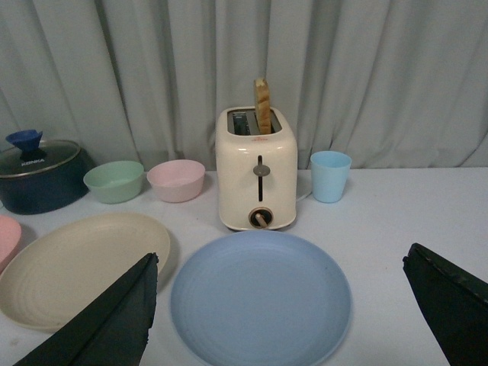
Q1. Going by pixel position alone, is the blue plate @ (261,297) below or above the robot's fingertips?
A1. Below

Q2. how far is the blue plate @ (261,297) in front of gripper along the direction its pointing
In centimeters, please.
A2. Approximately 19.6 centimeters

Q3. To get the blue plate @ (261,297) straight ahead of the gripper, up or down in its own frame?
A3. Down

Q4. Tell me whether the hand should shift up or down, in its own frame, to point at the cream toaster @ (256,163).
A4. Down

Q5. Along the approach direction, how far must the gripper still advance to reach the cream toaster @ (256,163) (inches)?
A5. Approximately 12.9 inches

